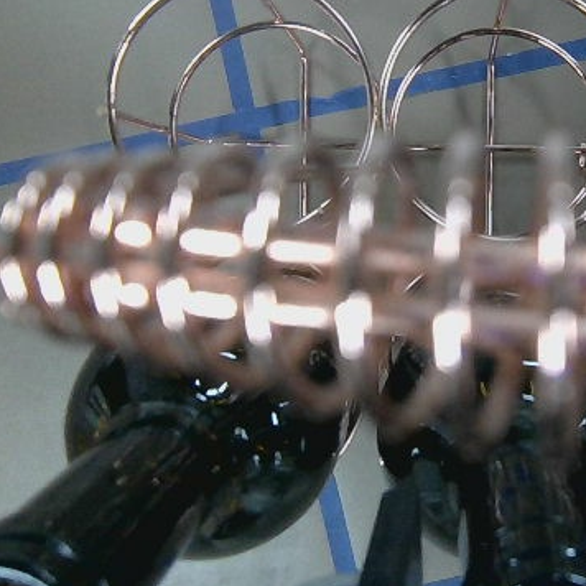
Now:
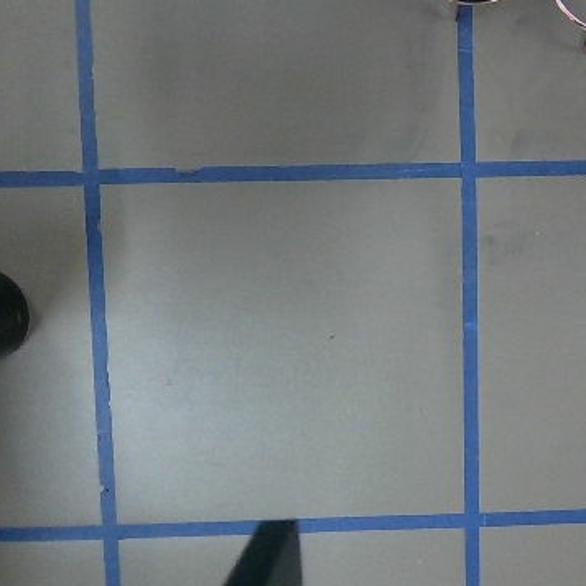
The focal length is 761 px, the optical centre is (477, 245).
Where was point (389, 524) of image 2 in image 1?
out of view
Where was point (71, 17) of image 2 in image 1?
out of view
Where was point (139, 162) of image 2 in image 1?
out of view
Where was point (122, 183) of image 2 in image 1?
out of view
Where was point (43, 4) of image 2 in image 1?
out of view
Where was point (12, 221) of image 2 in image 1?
out of view
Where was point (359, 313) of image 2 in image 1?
out of view
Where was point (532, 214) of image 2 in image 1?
out of view
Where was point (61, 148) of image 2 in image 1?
out of view
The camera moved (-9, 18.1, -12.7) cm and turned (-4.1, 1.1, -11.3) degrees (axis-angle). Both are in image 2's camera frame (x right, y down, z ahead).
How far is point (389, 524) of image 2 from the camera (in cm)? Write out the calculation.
Match in image 1: out of view, so can't triangulate
Estimated depth: about 51.8 cm
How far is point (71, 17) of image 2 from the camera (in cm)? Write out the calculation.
Match in image 1: out of view, so can't triangulate
Estimated depth: about 48.0 cm
